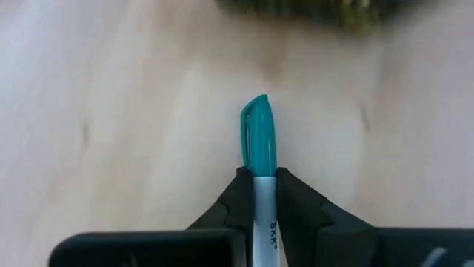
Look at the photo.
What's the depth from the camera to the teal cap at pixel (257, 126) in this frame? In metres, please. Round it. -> 0.10 metres
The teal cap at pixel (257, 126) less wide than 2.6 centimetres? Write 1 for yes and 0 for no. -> 1
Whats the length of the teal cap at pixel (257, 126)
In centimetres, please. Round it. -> 3 centimetres
